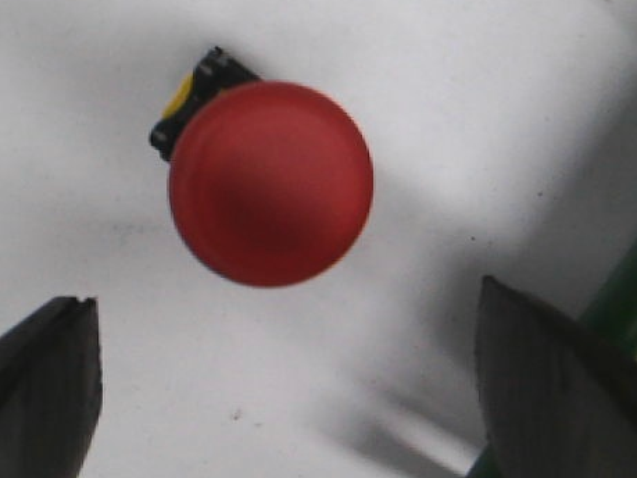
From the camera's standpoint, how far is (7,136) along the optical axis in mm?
182

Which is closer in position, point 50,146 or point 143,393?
point 50,146

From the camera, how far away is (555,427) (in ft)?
0.32

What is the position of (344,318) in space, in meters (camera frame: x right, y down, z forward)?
(0.008, 0.026, 0.223)

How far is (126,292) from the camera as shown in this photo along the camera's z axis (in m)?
0.20

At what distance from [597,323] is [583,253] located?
6.9 cm

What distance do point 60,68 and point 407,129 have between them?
0.10 metres

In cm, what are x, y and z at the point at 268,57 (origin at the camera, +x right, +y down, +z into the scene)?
(-1.4, -5.2, 19.0)

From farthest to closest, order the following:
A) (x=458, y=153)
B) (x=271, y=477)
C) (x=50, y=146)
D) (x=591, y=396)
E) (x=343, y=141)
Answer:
1. (x=271, y=477)
2. (x=458, y=153)
3. (x=50, y=146)
4. (x=343, y=141)
5. (x=591, y=396)

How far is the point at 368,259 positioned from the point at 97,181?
0.09 m

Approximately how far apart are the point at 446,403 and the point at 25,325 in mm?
169

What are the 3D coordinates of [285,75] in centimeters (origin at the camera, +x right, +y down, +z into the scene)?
(-1.0, -4.7, 19.3)

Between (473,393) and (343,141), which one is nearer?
(343,141)

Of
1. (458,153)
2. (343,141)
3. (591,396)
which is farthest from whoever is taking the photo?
(458,153)

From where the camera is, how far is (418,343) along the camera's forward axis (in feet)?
0.76

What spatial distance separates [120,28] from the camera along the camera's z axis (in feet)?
0.59

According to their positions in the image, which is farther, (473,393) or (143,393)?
(473,393)

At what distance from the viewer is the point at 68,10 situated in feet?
0.57

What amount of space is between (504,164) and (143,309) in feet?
0.40

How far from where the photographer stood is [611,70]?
0.21m

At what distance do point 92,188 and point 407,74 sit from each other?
98mm

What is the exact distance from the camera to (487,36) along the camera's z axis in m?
0.20

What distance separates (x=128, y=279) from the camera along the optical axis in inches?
8.00
